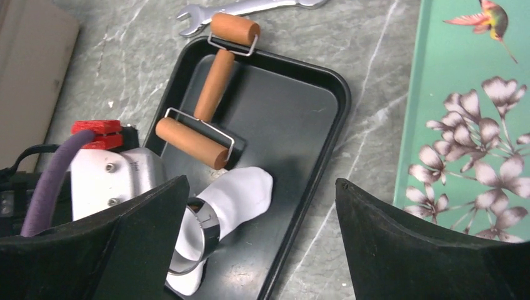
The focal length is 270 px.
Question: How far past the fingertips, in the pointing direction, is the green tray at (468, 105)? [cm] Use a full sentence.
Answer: The remaining forward travel before the fingers are even with the green tray at (468, 105) is 12 centimeters.

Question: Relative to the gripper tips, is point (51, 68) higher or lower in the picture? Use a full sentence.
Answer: Point (51, 68) is higher in the picture.

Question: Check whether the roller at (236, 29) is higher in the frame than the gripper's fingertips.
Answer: Yes.

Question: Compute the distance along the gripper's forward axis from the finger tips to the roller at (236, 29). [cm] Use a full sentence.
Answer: The remaining forward travel before the fingers are even with the roller at (236, 29) is 23 centimeters.

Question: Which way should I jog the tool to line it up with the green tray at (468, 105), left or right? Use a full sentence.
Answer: To center on the green tray at (468, 105), the arm must translate right.

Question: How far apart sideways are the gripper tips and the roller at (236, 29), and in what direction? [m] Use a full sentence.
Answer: For the fingers to line up with the roller at (236, 29), the hand should shift 0.03 meters left.

